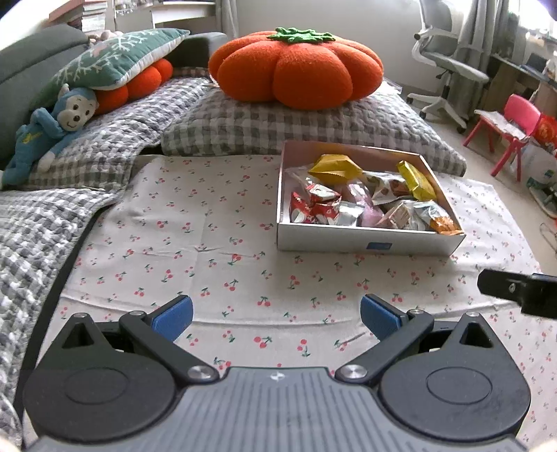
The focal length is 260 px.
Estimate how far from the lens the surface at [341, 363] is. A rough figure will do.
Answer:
230 mm
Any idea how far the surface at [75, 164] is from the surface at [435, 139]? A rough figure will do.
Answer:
740 mm
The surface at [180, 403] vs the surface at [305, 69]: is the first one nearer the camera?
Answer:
Yes
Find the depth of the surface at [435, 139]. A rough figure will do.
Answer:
443 mm
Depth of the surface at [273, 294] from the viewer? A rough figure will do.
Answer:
284 mm
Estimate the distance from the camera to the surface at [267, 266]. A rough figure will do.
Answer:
309 mm
